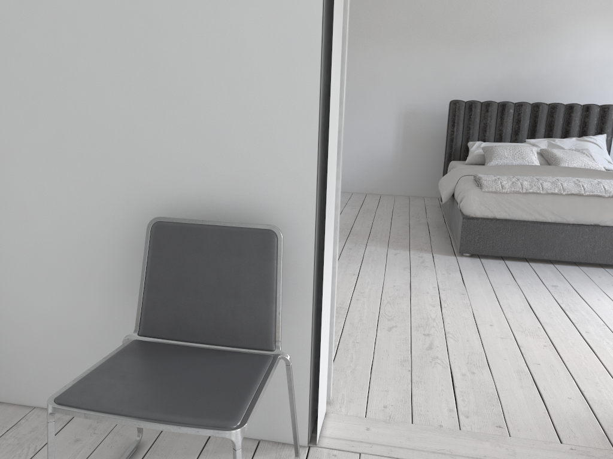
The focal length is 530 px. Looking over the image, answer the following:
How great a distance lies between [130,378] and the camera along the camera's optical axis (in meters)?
1.35

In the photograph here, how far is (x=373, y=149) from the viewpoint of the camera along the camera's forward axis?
6.47m

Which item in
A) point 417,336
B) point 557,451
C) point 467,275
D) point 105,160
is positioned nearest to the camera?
point 105,160

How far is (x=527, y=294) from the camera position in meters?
3.30

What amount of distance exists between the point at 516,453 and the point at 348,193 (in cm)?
494

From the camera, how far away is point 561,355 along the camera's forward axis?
2517mm

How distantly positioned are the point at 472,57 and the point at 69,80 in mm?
5303

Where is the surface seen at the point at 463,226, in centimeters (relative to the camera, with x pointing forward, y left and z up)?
(397, -117, 1)

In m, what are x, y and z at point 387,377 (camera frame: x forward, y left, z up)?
(2.28, -0.35, -0.64)

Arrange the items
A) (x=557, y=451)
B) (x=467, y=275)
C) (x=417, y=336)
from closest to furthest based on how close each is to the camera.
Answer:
(x=557, y=451) < (x=417, y=336) < (x=467, y=275)

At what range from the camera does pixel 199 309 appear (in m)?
1.57

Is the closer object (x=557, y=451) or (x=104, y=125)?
(x=104, y=125)

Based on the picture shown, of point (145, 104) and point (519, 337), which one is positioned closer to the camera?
point (145, 104)

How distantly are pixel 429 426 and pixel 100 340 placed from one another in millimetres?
1223

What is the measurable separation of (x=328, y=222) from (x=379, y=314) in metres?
1.38

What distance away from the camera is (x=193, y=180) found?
5.46ft

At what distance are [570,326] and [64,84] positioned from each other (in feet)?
8.76

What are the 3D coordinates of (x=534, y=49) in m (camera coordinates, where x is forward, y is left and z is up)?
(5.89, -2.53, 1.98)

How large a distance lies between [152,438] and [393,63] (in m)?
5.34

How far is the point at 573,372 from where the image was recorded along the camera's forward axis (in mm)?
2369

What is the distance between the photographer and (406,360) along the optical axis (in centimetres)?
243

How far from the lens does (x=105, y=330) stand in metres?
1.86

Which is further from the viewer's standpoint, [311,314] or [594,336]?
[594,336]
